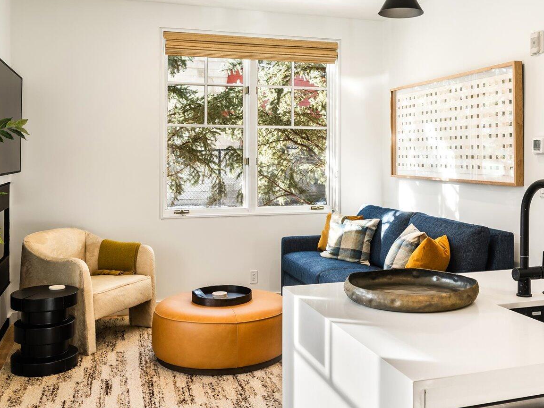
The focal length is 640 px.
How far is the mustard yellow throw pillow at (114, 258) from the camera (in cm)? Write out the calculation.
Edge pixels: (93, 274), (140, 244)
Actual span ≈ 41.3 cm
Apparent span = √((140 - 93)² + (274 - 244)²) = 56 px
Distance = focal length × actual span / apparent span = 640 × 41.3 / 56 = 472.0 cm
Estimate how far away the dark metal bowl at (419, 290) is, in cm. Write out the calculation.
Edge pixels: (344, 289), (478, 289)
Actual span ≈ 38.8 cm
Apparent span = 478 - 344 = 134 px
Distance = focal length × actual span / apparent span = 640 × 38.8 / 134 = 185.3 cm
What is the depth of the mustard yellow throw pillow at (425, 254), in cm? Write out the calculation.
Edge pixels: (408, 259), (450, 259)
Actual span ≈ 24.7 cm
Apparent span = 450 - 408 = 42 px
Distance = focal length × actual span / apparent span = 640 × 24.7 / 42 = 376.4 cm
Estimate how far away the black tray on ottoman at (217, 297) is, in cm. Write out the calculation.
Edge pixels: (191, 295), (251, 295)
Actual span ≈ 36.6 cm
Apparent span = 251 - 191 = 60 px
Distance = focal length × actual span / apparent span = 640 × 36.6 / 60 = 390.4 cm
